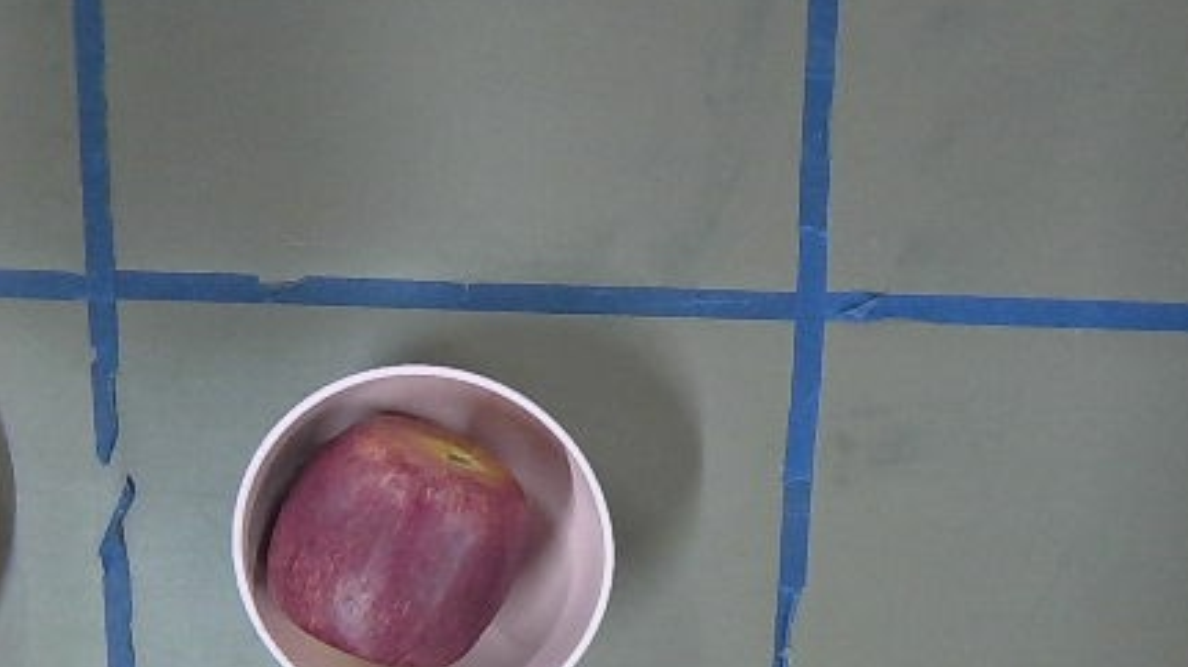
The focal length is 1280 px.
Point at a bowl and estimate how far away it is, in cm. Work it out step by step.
Pixel: (541, 629)
Endpoints: (232, 547), (613, 547)
Size in the image = 613 − 232 = 381 px
Physical size ≈ 11.9 cm
Distance = focal length × physical size / size in the image = 1280 × 11.9 / 381 = 40.0 cm
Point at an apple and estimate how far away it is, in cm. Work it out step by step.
Pixel: (395, 549)
Endpoints: (288, 491), (509, 591)
Size in the image = √((509 − 288)² + (591 − 491)²) = 243 px
Physical size ≈ 7.7 cm
Distance = focal length × physical size / size in the image = 1280 × 7.7 / 243 = 40.6 cm
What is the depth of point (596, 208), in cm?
43.0
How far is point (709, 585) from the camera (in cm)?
45.9
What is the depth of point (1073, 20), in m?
0.415
